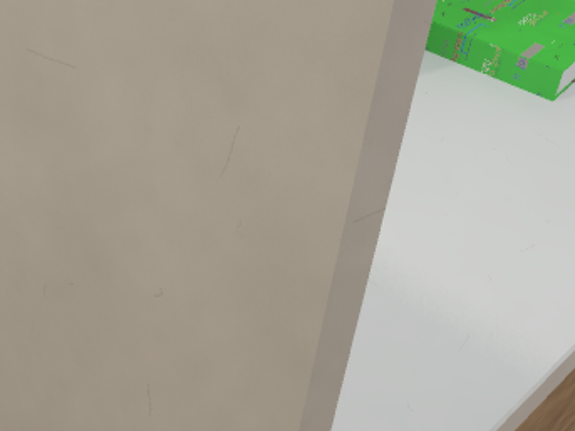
the book at (517, 29) depth (from camera): 92 centimetres.
pixel (324, 138) depth (from camera): 26 centimetres.
pixel (441, 39) depth (from camera): 91 centimetres.
